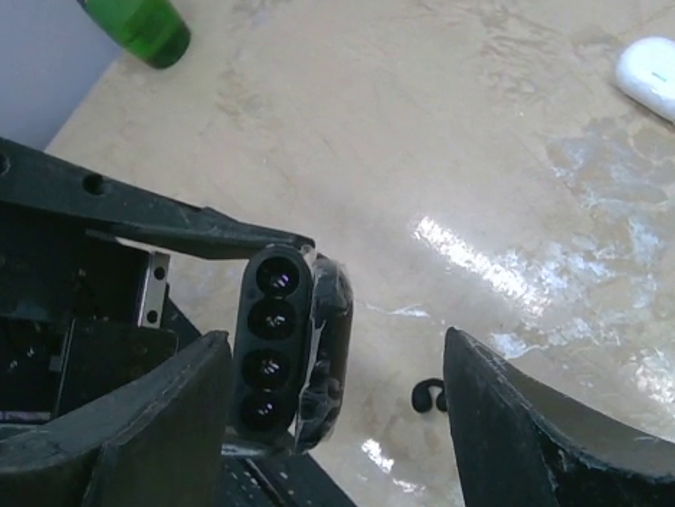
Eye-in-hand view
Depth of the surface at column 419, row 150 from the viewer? around 427 millimetres
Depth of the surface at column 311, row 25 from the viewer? around 526 millimetres
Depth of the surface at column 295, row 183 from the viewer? around 467 millimetres
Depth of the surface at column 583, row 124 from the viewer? around 377 millimetres
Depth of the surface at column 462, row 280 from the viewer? around 376 millimetres
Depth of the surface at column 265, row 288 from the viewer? around 190 millimetres
